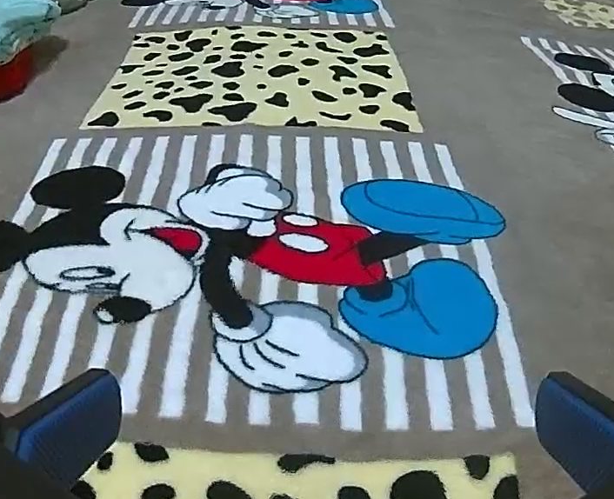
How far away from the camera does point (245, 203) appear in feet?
1.505

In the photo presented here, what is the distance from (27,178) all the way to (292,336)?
0.890 ft

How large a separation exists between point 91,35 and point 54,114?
0.235 meters

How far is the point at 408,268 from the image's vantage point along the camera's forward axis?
404 millimetres

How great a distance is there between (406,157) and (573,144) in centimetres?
16.3

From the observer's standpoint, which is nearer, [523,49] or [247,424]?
[247,424]

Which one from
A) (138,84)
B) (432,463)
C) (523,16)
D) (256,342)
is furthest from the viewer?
(523,16)

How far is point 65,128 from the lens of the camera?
0.550m

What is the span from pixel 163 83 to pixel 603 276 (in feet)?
1.484

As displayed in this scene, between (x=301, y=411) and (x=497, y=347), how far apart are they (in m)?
0.119

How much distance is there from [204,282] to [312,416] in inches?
4.59

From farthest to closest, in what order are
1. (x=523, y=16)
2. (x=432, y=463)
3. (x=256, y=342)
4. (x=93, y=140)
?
(x=523, y=16)
(x=93, y=140)
(x=256, y=342)
(x=432, y=463)

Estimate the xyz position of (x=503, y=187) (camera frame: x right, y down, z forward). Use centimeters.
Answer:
(15.2, -4.8, 48.1)

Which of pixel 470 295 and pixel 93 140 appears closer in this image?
pixel 470 295

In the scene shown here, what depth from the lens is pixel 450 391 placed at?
328mm

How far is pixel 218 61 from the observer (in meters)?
0.670

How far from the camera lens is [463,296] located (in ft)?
1.267

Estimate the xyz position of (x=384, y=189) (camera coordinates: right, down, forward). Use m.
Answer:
(0.057, -0.045, 0.474)

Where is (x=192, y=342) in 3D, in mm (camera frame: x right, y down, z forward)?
(-63, 51, 351)

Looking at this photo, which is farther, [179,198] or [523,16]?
[523,16]

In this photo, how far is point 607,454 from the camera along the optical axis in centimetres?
10.3

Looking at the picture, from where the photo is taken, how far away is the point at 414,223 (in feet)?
1.445

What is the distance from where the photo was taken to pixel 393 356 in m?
0.347
